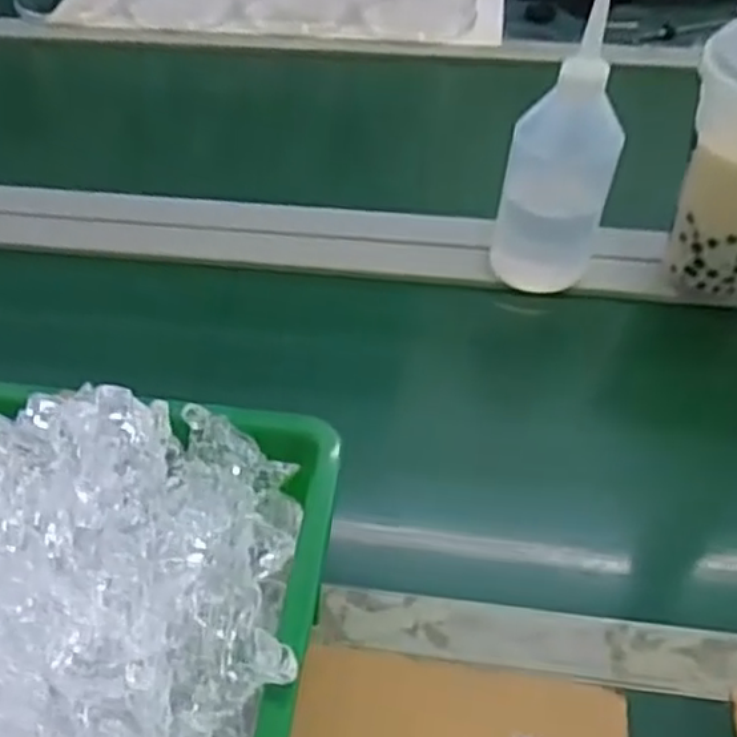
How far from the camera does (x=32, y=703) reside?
30.5 centimetres

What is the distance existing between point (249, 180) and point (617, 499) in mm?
589

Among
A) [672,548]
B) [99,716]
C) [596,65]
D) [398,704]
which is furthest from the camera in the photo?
[672,548]

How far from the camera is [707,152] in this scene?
647 millimetres

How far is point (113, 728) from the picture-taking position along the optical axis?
1.047 feet

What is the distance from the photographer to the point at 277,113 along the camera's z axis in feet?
3.592

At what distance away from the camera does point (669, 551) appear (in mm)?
944

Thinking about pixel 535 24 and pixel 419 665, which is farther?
pixel 535 24

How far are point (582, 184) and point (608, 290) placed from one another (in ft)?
0.379

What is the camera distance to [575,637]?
0.469 meters

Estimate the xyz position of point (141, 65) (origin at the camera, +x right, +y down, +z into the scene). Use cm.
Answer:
(-26.2, -33.5, 103.6)

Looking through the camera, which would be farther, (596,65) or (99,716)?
(596,65)

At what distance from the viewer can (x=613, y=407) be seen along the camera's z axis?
3.091ft

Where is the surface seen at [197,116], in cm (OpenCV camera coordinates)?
(-20.8, -29.1, 108.3)

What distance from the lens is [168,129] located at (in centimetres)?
108.2

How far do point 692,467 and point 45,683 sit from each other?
75.3 centimetres

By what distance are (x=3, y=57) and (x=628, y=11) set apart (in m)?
0.745

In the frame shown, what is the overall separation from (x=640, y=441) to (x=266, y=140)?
56.5 cm

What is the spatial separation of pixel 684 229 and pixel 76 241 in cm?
61.7

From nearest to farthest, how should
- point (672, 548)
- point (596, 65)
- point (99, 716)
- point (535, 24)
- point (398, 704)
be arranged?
point (99, 716), point (398, 704), point (596, 65), point (672, 548), point (535, 24)

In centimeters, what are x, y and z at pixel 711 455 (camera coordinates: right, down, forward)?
(33.5, 9.3, 89.8)

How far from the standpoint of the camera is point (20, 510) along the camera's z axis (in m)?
0.358

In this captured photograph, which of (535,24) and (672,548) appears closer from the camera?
(672,548)
